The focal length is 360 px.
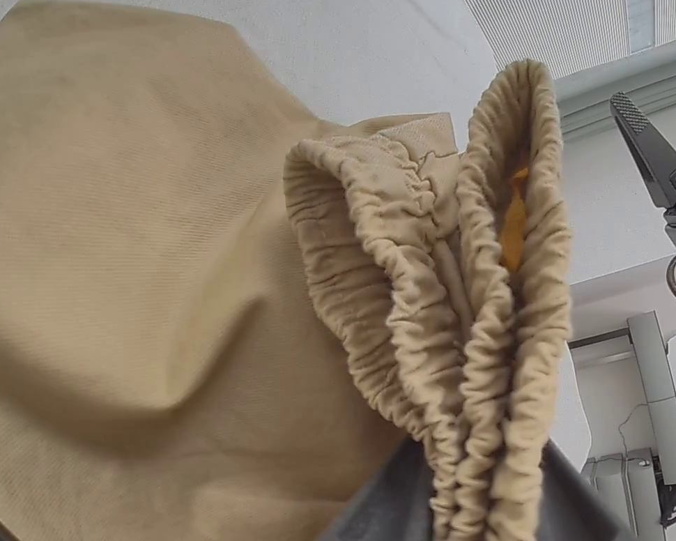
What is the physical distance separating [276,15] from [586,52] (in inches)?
63.04

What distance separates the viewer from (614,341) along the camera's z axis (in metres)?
1.702

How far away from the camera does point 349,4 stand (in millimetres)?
324

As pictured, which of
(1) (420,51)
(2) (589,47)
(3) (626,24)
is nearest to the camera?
(1) (420,51)

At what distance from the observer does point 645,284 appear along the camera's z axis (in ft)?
5.098

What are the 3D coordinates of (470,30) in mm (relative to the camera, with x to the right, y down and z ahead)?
(342, -701, 860)

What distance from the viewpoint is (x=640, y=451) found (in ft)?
5.211

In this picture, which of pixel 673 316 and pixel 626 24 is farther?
pixel 673 316

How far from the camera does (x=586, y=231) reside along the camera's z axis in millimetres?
1451

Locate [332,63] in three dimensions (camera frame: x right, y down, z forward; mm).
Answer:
(-14, -170, 281)

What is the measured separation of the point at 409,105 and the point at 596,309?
2071 mm

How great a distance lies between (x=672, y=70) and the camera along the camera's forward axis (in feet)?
3.151

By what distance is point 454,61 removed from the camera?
1.985ft

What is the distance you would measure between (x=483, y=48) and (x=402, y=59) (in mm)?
773

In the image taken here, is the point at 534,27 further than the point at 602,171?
No

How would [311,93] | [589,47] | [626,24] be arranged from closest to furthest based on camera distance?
[311,93] → [626,24] → [589,47]

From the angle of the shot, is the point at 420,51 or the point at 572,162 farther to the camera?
the point at 572,162

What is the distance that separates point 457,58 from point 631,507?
7.663ft

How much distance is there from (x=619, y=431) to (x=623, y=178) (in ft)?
5.347

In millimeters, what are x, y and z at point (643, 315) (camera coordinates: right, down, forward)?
(1660, 309, 1528)

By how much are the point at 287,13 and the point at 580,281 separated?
68.03 inches

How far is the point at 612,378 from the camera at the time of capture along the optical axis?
5.847ft

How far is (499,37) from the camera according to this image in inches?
45.56
